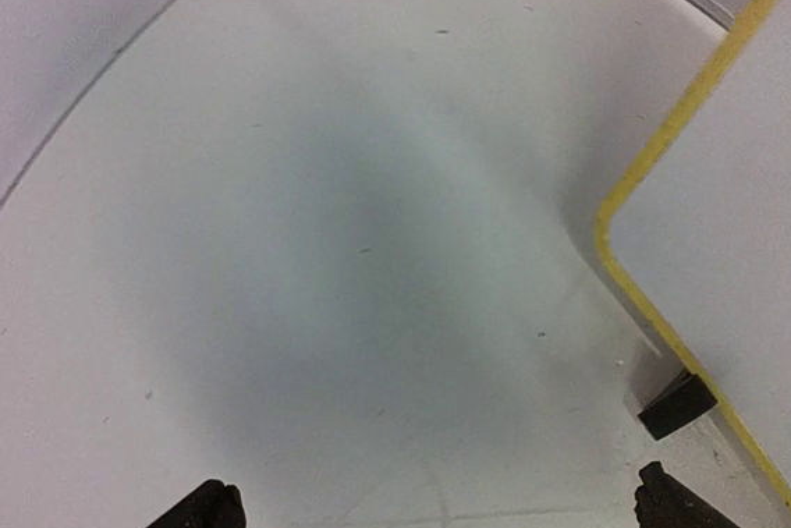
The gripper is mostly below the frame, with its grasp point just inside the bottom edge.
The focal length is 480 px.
### To point the jaws dead-on at the whiteboard @ (754, 236), how much should they move horizontally and vertically in the end effector's frame?
Move the gripper 95 millimeters to the right and 41 millimeters up.

### What is the distance between the camera and the whiteboard @ (754, 236)?
Roughly 124 millimeters.

